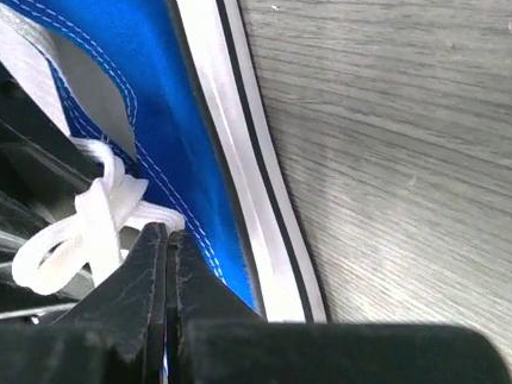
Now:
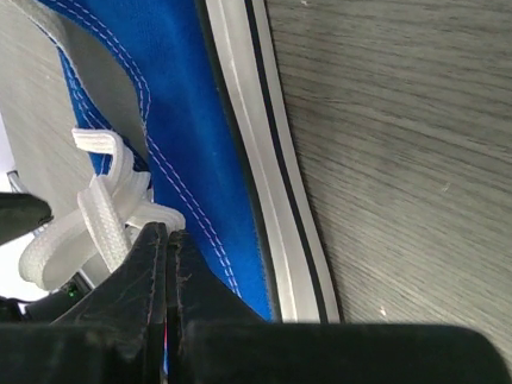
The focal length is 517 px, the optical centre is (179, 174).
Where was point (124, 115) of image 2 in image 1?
[113, 122]
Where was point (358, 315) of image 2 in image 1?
[344, 313]
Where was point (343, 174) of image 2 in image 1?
[320, 172]
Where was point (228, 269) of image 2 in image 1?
[216, 268]
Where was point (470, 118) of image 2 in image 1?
[429, 112]
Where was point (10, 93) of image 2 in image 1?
hidden
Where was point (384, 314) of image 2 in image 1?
[366, 310]
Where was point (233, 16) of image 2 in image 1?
[207, 22]
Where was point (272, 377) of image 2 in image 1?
on the gripper
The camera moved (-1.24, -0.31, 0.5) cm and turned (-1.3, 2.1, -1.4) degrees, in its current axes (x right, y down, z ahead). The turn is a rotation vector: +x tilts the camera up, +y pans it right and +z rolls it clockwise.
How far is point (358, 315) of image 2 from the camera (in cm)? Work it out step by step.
Match in image 1: (344, 313)
Lens distortion: small
Without the rotation = (344, 313) rotated by (1.3, -2.1, 1.4) degrees = (319, 303)
Shift in x = 319 - 358 = -39 px
Pixels from centre = 319 - 179 = 140 px
Depth = (focal length × move right - pixels from centre × move ahead) / shift = (517 × (-1.24) - 140 × 0.5) / (-39) = (-641.08 - 70) / (-39) = -711.08 / (-39) = 18.2 cm
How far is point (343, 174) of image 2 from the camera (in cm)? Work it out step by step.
Match in image 1: (320, 172)
Lens distortion: small
Without the rotation = (320, 172) rotated by (1.3, -2.1, 1.4) degrees = (300, 164)
Shift in x = 300 - 343 = -43 px
Pixels from centre = 300 - 179 = 121 px
Depth = (focal length × move right - pixels from centre × move ahead) / shift = (517 × (-1.24) - 121 × 0.5) / (-43) = (-641.08 - 60.5) / (-43) = -701.58 / (-43) = 16.3 cm
